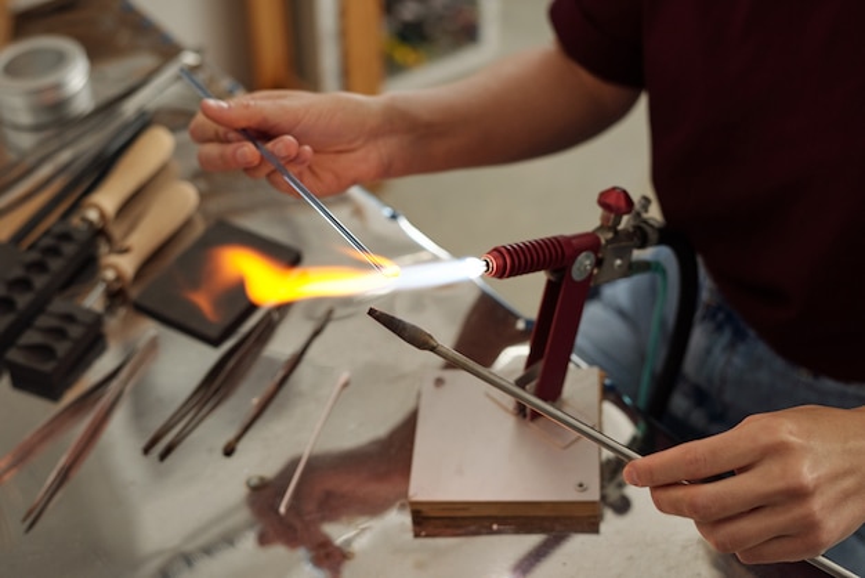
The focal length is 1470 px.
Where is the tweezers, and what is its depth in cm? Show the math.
Pixel: (217, 383)
Edge pixels: (147, 454), (285, 306)
Span in pixels = √((285 − 147)² + (454 − 306)²) = 202 px
Physical span ≈ 15.8 cm
Distance = focal length × physical span ÷ span in pixels = 1470 × 15.8 ÷ 202 = 115.0 cm
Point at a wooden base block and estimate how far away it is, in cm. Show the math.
Pixel: (502, 461)
Edge pixels: (413, 454), (600, 469)
Span in pixels = √((600 − 413)² + (469 − 454)²) = 188 px
Physical span ≈ 13.3 cm
Distance = focal length × physical span ÷ span in pixels = 1470 × 13.3 ÷ 188 = 104.0 cm
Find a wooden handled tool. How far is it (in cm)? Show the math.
Pixel: (151, 231)
Edge pixels: (109, 281), (191, 184)
Span in pixels = √((191 − 109)² + (281 − 184)²) = 127 px
Physical span ≈ 10.8 cm
Distance = focal length × physical span ÷ span in pixels = 1470 × 10.8 ÷ 127 = 125.0 cm
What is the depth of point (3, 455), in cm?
110.5
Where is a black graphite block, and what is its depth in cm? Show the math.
Pixel: (199, 277)
Edge pixels: (158, 320), (271, 239)
Span in pixels = √((271 − 158)² + (320 − 239)²) = 139 px
Physical span ≈ 11.4 cm
Distance = focal length × physical span ÷ span in pixels = 1470 × 11.4 ÷ 139 = 120.6 cm
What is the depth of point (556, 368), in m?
1.052
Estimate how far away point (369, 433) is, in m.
1.097
